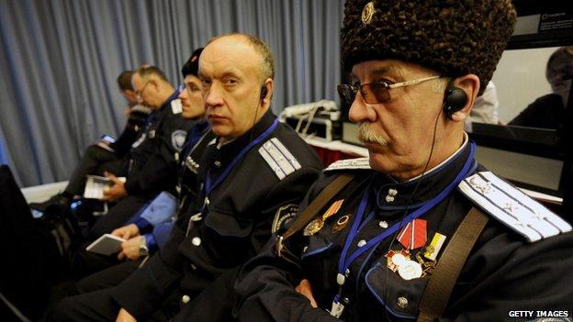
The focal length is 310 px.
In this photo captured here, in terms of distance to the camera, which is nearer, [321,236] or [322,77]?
[321,236]

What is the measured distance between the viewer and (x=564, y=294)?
497 millimetres

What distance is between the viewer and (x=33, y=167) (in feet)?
8.61

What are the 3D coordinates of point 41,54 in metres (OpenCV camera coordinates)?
(-1.91, -0.83, 2.46)

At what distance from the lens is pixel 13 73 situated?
2.41 meters

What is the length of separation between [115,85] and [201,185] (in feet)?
6.58

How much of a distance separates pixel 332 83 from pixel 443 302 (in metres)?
3.40

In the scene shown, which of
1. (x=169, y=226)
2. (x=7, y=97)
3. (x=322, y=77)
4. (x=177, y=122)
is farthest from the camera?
(x=322, y=77)

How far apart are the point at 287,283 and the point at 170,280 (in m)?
0.62

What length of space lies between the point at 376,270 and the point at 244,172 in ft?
1.98

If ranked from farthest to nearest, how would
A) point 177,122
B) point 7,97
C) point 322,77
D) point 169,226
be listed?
point 322,77
point 7,97
point 177,122
point 169,226

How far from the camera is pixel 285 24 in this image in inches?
130

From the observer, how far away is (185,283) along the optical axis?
112 cm

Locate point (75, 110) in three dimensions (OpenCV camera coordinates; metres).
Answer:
(-1.78, -0.43, 2.66)

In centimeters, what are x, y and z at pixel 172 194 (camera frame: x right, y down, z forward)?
(-70, 21, 193)

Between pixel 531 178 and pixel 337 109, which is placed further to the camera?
pixel 337 109

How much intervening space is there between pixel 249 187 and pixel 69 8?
2.48 metres

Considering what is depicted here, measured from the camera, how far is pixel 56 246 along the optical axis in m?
1.79

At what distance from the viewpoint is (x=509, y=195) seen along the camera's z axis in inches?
24.7

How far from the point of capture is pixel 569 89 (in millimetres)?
1173

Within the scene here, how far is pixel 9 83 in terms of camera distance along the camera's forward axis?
242 cm

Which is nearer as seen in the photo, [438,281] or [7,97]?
[438,281]

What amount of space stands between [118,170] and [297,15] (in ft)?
7.72
